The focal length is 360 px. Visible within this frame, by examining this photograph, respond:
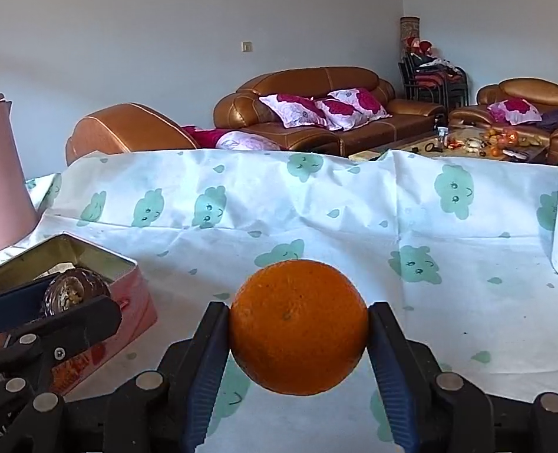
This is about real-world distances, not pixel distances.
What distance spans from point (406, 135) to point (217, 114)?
1.55 meters

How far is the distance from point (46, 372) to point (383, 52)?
4479 mm

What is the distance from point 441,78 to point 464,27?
2.791 ft

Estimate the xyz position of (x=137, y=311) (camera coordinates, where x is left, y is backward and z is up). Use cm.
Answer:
(10.4, -24.7, -6.2)

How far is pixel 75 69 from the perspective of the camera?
1975 millimetres

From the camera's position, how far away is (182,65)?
2.47 meters

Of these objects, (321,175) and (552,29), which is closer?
(321,175)

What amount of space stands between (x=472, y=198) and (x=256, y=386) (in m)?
0.29

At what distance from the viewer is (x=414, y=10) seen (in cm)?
378.2

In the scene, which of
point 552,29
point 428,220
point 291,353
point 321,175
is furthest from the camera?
point 552,29

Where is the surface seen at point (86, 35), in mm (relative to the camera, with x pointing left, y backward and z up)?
(1319, -1940, 1275)

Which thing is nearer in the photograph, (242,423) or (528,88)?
(242,423)

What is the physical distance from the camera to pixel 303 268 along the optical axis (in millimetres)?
116

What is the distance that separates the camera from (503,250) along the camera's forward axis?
30.4cm

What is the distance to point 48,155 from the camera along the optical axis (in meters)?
2.03

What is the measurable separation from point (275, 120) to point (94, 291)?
2.54 metres

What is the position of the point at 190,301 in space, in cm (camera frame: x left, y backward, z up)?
(7.2, -28.6, -6.1)

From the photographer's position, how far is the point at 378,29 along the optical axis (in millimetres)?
3684

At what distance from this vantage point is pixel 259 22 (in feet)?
9.06

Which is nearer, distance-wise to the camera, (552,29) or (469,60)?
(552,29)

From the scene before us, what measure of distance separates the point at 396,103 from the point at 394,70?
1.04 meters

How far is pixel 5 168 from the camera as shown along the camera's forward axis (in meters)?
0.40

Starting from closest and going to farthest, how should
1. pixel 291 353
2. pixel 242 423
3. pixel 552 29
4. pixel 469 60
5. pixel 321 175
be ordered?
pixel 291 353 → pixel 242 423 → pixel 321 175 → pixel 552 29 → pixel 469 60
